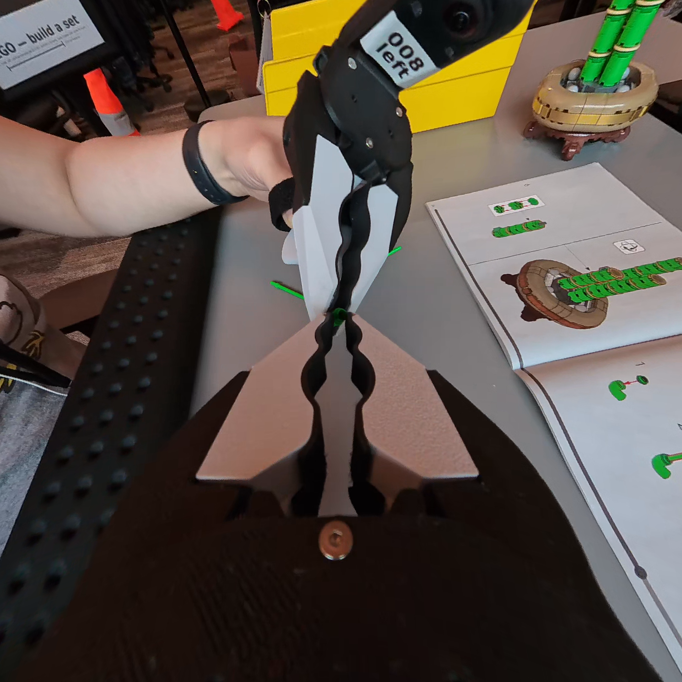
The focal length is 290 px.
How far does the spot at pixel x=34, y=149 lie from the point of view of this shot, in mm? 276 millimeters
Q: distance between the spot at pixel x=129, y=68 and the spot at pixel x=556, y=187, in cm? 331.1 centimeters
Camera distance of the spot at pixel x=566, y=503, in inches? 6.1 inches
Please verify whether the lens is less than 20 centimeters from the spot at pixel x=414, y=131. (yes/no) No
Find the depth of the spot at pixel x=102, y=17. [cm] 52.5 centimeters
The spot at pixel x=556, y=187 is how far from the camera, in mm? 282 millimeters
